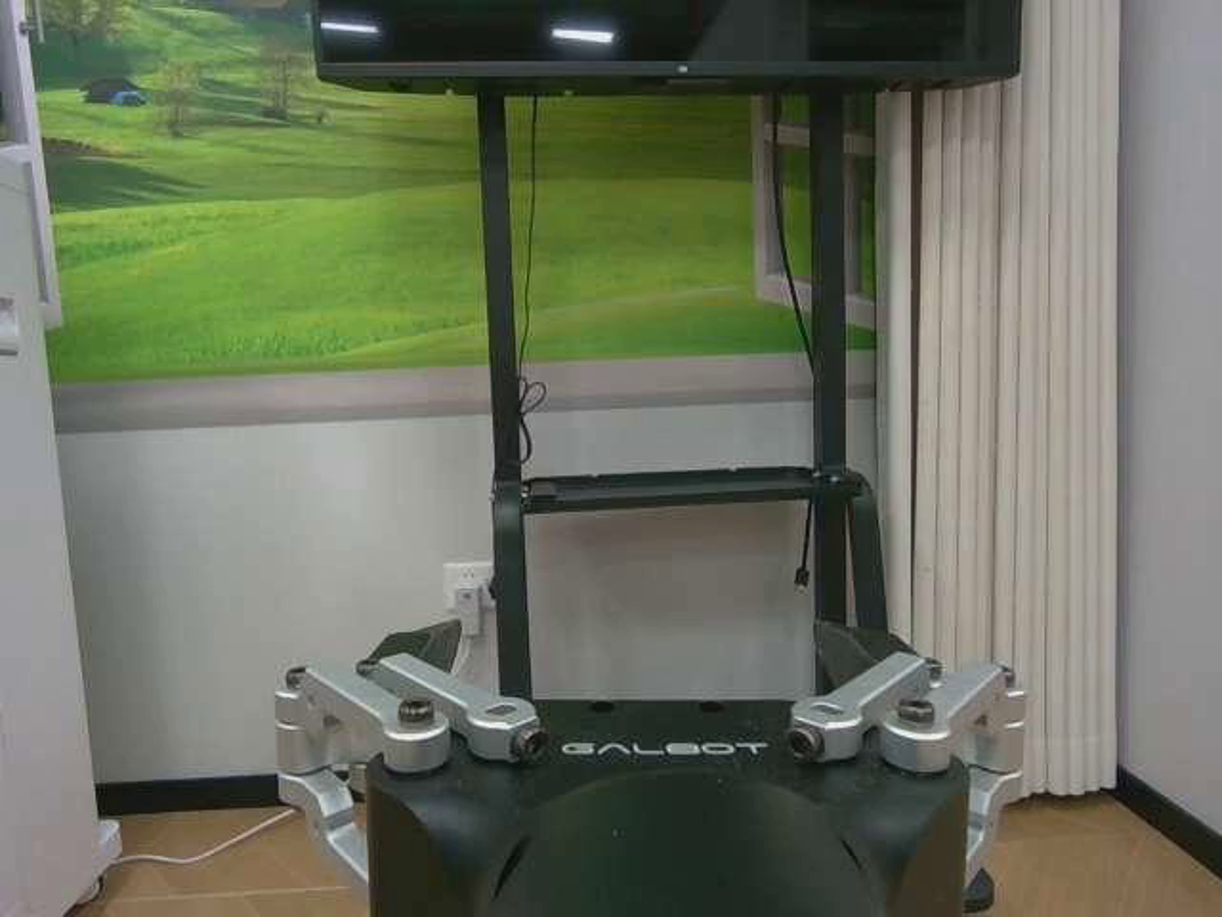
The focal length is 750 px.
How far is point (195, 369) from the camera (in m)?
1.263
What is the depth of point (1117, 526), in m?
1.242
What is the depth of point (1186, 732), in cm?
114.1
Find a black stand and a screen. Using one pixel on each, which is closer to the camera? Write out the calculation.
Black stand: at (506, 383), depth ~ 115.5 cm
Screen: at (669, 39), depth ~ 101.2 cm
Compare the depths: 101.2 < 115.5
Closer: screen
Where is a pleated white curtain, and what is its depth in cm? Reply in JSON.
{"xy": [993, 383], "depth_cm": 119.1}
